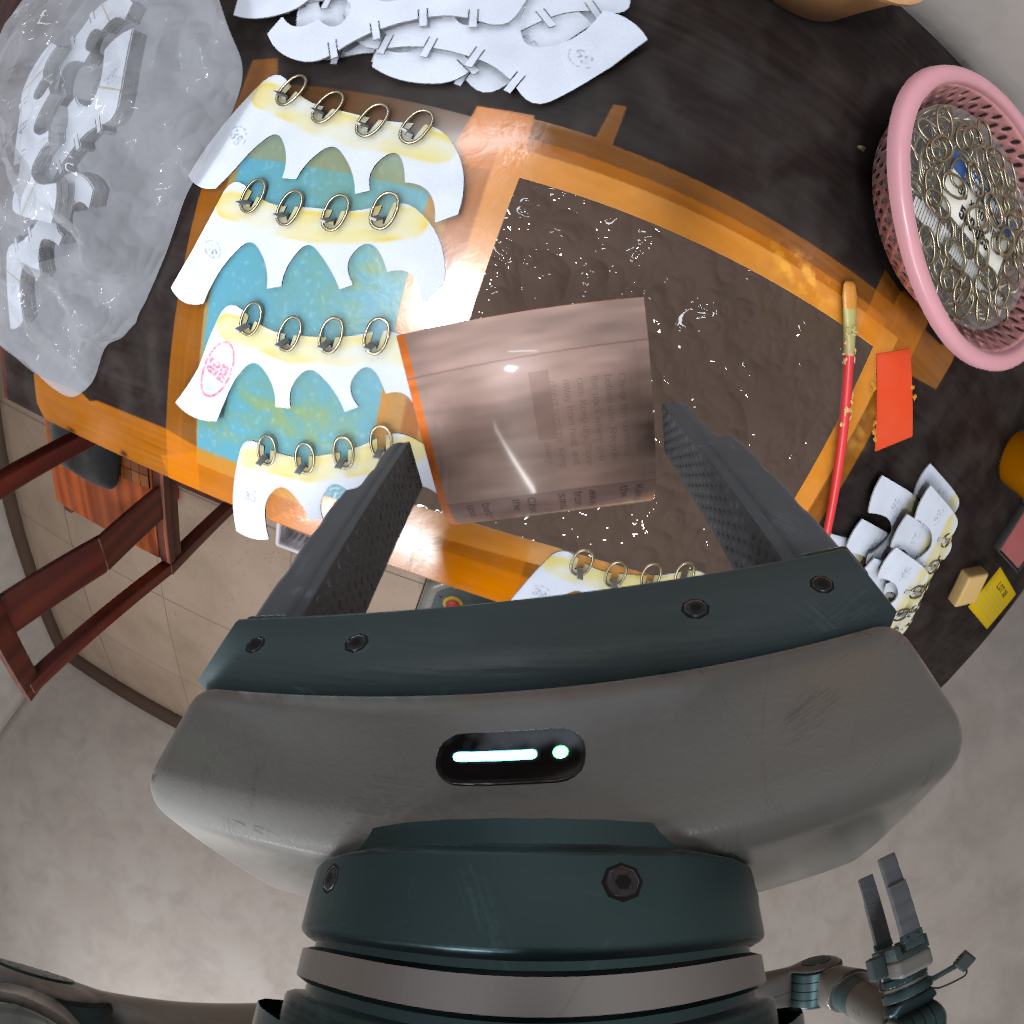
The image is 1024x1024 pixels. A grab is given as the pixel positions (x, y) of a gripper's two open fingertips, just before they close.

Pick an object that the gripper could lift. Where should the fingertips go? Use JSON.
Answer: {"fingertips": [[348, 322], [402, 359]]}

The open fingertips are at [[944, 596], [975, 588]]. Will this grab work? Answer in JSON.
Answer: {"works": true}

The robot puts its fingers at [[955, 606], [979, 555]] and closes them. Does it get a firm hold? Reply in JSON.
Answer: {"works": true}

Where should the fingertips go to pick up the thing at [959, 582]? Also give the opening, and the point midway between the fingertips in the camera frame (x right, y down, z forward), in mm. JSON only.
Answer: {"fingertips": [[951, 607], [980, 554]], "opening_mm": 88, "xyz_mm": [595, 92, 395]}

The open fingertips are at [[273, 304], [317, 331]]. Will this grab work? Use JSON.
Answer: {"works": false, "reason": "misses"}

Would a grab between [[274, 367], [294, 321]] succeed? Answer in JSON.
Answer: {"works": true}

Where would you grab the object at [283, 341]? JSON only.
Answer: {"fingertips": [[268, 334], [309, 349]]}

